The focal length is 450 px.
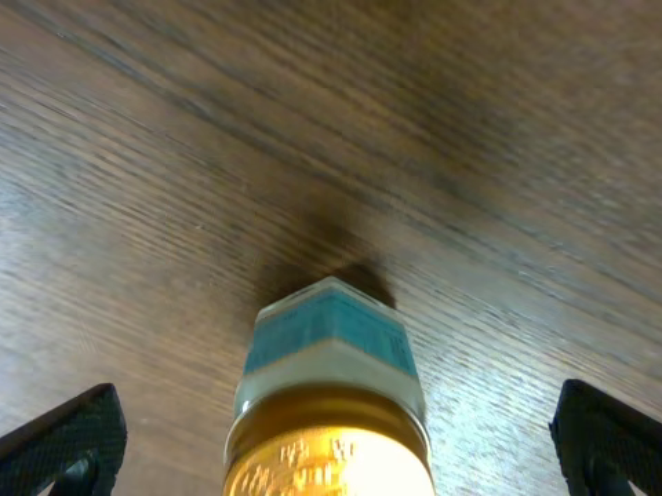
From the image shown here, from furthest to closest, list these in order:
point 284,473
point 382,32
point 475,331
point 475,331
point 382,32
point 284,473

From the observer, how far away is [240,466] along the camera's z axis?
0.249ft

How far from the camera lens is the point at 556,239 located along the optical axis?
11.5cm

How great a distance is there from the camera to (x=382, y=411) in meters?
0.080

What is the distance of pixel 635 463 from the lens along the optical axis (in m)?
0.069

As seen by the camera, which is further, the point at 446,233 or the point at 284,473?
the point at 446,233

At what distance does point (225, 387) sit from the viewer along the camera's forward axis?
0.436 ft

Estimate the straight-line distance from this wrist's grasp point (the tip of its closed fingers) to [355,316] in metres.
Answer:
0.020

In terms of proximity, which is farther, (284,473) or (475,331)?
(475,331)

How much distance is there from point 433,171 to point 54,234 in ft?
0.316

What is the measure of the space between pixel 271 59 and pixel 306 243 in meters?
0.044

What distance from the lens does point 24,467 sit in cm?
6.8

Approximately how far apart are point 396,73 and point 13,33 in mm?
83

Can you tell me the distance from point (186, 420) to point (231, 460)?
6.6 centimetres

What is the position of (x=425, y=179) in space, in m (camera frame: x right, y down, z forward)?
(0.023, -0.017, 0.109)

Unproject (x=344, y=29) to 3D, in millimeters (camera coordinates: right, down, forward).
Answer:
(3, -47, 96)

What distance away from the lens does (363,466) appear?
0.074m

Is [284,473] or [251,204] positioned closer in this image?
[284,473]

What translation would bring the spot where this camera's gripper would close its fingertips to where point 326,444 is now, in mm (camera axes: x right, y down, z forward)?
(-3, -1, -21)

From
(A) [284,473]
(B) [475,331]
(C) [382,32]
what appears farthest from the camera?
(B) [475,331]

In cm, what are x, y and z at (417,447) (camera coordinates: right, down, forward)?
(1.5, 3.6, 7.9)

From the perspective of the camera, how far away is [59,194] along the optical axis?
11.1cm

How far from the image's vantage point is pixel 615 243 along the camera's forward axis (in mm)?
115

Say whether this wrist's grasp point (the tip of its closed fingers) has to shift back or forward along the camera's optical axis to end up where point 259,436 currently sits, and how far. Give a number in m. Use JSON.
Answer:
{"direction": "back", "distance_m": 0.018}

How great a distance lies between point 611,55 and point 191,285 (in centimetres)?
11.6

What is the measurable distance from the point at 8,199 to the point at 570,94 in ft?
0.448

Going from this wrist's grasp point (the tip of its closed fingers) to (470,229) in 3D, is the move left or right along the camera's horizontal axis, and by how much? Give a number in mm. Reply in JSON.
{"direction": "right", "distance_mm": 34}
